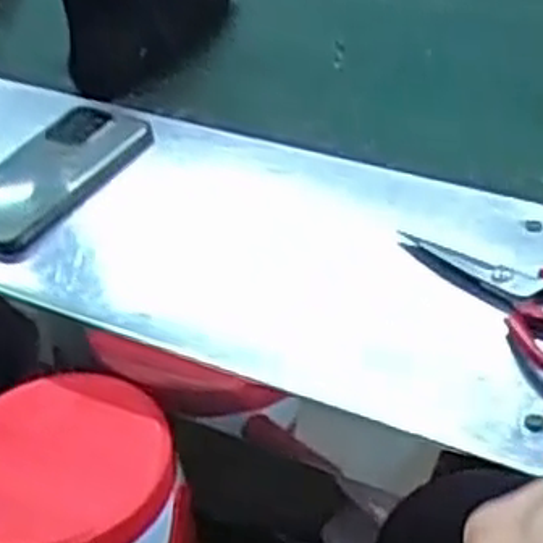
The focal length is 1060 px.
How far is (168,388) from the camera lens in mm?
671

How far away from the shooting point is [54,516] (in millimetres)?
606

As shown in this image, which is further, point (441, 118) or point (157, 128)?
point (441, 118)

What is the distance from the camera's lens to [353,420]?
59.6 cm

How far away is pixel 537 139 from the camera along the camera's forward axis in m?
1.01

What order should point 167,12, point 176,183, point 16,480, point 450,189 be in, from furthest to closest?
point 167,12 → point 176,183 → point 450,189 → point 16,480

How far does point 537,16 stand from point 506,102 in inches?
3.69

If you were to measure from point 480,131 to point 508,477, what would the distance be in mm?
534

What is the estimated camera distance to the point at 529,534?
8.47 inches

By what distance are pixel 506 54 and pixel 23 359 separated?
0.53 metres

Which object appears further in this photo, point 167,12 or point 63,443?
point 167,12

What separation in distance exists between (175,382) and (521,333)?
0.21 m

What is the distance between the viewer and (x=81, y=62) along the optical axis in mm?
969

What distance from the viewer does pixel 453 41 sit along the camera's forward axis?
101.0cm

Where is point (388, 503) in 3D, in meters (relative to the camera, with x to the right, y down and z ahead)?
(0.068, 0.134, 0.607)

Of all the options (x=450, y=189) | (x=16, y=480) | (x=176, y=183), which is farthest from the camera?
(x=176, y=183)

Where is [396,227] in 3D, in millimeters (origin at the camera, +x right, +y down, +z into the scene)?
(85, -30, 721)

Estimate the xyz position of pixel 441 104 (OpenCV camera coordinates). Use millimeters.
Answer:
(161, -157, 1011)

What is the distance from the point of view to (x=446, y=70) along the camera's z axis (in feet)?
3.30

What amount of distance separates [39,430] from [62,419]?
0.01m

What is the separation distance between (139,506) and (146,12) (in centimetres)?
51.5

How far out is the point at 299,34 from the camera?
1053 mm

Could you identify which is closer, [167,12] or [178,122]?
[178,122]
